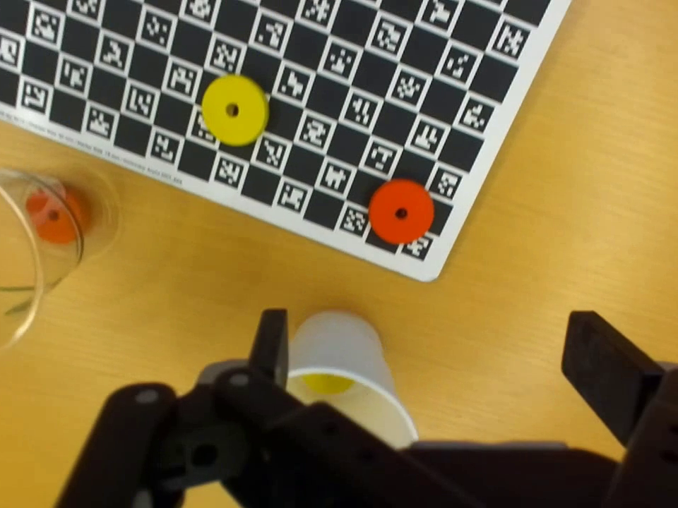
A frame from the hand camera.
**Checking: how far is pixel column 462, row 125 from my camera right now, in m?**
Looks like 0.288m.

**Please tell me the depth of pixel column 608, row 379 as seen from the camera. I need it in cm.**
Its depth is about 13.6cm.

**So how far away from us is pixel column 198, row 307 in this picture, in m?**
0.339m from the camera.

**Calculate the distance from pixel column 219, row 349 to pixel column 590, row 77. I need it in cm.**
I'd say 27.9cm.

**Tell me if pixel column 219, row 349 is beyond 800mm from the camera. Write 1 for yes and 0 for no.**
0

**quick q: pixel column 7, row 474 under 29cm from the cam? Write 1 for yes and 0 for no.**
0

